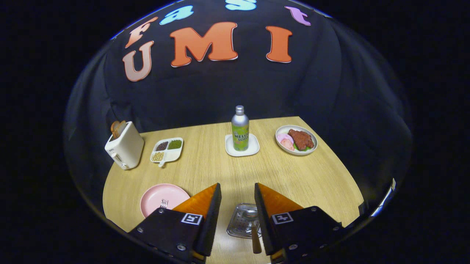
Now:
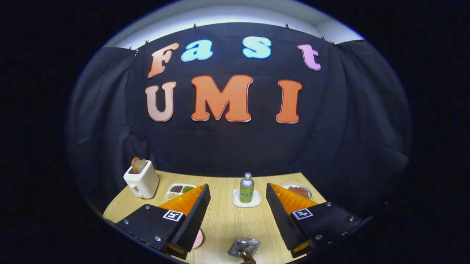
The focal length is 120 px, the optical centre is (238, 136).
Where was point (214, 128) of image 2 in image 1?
[197, 70]
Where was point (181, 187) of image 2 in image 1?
[167, 143]
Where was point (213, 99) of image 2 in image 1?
[193, 44]
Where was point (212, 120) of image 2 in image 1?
[194, 63]
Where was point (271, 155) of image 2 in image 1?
[264, 98]
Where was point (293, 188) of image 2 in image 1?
[294, 131]
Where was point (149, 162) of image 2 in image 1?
[129, 123]
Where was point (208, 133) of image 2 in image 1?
[191, 77]
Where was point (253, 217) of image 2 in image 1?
[253, 170]
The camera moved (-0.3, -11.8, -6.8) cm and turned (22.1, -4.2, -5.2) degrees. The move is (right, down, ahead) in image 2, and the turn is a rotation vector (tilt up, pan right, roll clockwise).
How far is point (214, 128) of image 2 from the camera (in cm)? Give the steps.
In image 1: (197, 70)
Lens distortion: too large to triangulate
Estimated depth ≈ 71.0 cm
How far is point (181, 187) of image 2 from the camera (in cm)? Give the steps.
In image 1: (167, 143)
Lens distortion: too large to triangulate
Estimated depth ≈ 55.9 cm
